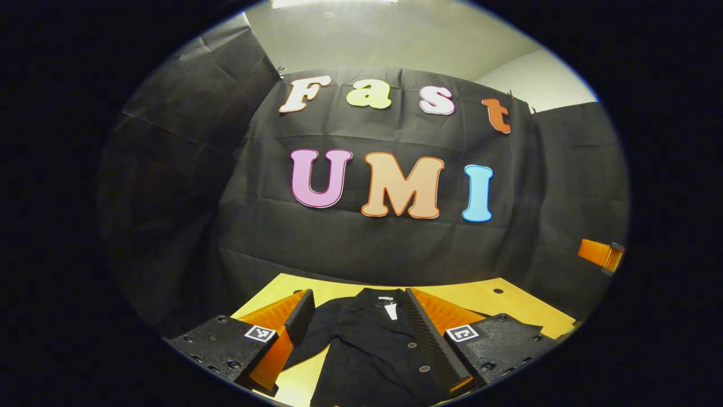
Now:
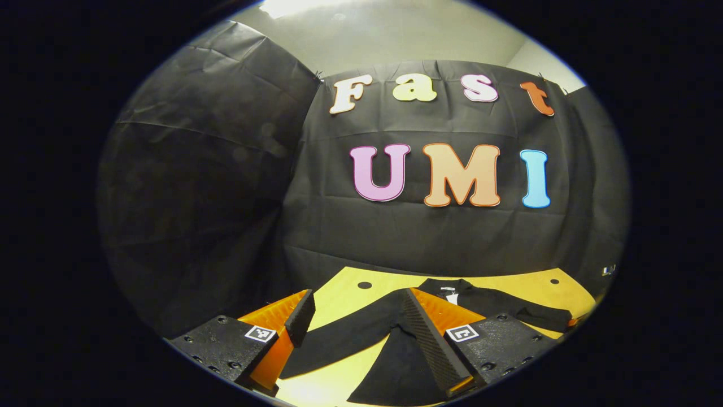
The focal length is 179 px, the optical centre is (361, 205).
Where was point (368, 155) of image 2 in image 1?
[309, 159]
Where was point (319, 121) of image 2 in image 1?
[267, 119]
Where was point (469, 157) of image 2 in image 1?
[411, 169]
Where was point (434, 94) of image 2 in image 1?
[388, 102]
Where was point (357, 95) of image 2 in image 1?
[310, 95]
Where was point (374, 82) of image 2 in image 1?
[331, 84]
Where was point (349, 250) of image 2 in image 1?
[284, 256]
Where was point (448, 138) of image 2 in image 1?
[393, 148]
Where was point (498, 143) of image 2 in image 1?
[443, 156]
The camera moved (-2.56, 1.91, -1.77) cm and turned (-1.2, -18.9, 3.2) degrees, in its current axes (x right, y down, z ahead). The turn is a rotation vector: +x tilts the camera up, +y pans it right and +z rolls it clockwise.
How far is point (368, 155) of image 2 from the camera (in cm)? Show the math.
Match in image 1: (309, 159)
Lens distortion: too large to triangulate
Depth ≈ 83.6 cm
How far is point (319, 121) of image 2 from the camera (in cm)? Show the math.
Match in image 1: (267, 119)
Lens distortion: too large to triangulate
Depth ≈ 97.3 cm
